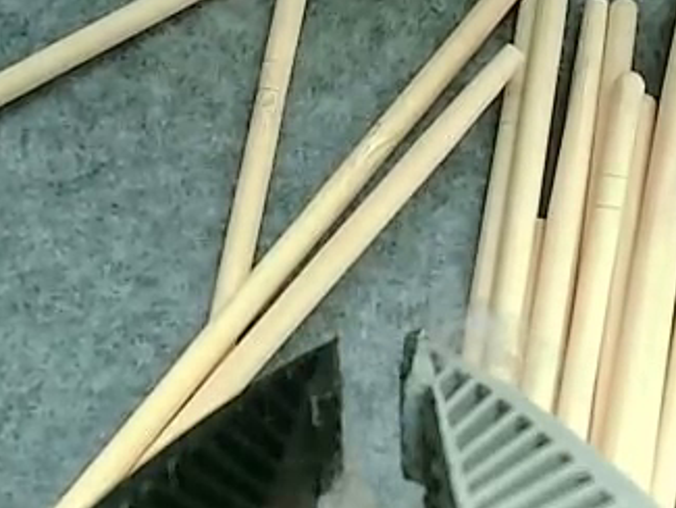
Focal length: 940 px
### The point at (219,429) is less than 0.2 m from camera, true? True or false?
True.

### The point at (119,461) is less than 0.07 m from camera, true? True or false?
False.

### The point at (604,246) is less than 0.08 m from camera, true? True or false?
False.

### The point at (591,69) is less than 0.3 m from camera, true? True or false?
True.

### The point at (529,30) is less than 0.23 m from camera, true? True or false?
True.

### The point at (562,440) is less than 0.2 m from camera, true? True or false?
True.

